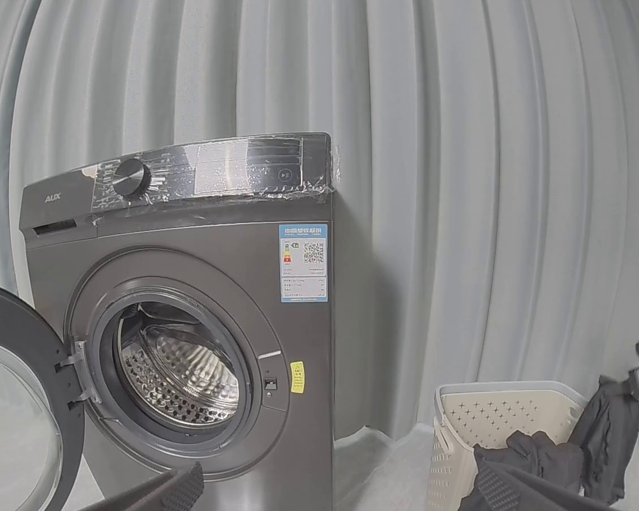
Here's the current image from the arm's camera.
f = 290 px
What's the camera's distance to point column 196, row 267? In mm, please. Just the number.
430

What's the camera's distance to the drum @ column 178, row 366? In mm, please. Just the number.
709

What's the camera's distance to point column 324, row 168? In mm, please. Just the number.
401

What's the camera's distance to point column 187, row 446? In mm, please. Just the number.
457

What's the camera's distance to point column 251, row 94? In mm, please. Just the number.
892

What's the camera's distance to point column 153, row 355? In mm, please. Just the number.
670

